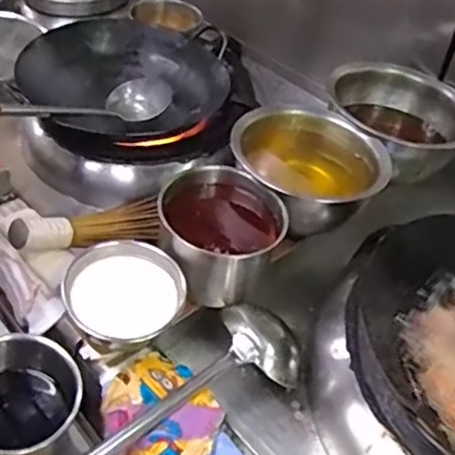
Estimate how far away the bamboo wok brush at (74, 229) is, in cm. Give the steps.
Opposite edges: (7, 231), (159, 219)
Real size across the line of sight ≈ 24.9 cm
Apparent size = √((159 − 7)² + (231 − 219)²) = 152 px
Focal length ≈ 610 px
Depth = focal length × real size ÷ apparent size = 610 × 24.9 ÷ 152 = 99.9 cm
